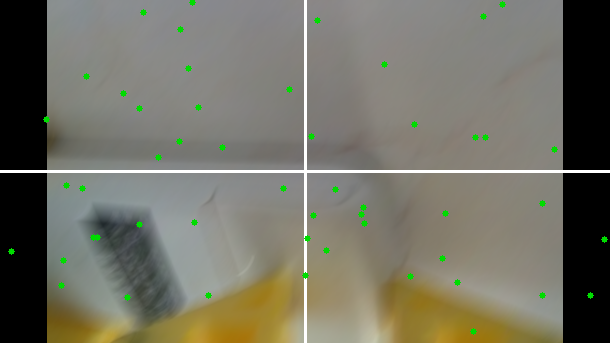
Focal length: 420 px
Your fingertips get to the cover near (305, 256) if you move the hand 8 millimetres left, 14 millimetres up and 2 millimetres back.
